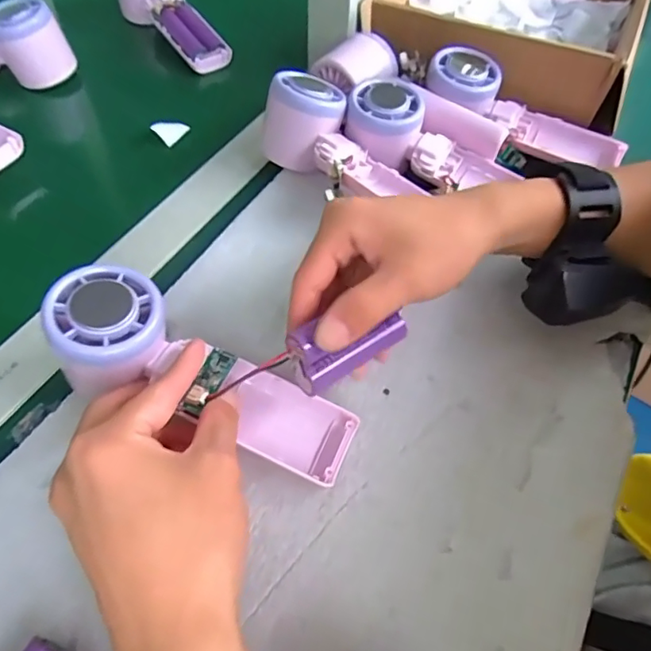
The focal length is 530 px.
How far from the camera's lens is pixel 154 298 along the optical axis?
0.893 ft

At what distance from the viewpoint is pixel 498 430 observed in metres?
0.293

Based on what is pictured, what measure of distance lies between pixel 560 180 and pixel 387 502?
0.664 feet

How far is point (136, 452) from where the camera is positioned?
0.206 m

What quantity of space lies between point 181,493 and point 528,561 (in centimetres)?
16.8

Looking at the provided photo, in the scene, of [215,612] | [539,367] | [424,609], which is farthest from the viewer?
[539,367]

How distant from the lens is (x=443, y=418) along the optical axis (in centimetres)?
29.8

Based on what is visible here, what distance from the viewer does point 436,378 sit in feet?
1.019

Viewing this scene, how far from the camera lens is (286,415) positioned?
0.941ft

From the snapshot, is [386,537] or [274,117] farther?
[274,117]

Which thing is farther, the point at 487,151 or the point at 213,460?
the point at 487,151

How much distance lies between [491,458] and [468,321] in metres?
0.090

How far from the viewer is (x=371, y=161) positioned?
0.387m

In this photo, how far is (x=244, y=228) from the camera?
0.369 metres

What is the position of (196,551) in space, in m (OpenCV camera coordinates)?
(-0.047, 0.082, 0.192)

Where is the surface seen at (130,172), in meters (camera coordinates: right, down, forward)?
(-0.162, -0.127, 0.442)

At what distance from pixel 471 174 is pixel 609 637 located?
34.4cm

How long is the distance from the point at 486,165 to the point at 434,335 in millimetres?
157

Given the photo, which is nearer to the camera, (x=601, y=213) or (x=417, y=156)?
(x=601, y=213)

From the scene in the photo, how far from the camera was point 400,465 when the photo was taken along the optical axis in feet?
0.932

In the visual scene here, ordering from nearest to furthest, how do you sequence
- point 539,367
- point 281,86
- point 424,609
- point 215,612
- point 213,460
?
point 215,612, point 213,460, point 424,609, point 539,367, point 281,86

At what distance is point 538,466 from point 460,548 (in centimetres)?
6.2

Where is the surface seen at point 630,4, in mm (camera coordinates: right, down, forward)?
(287, -302, 500)
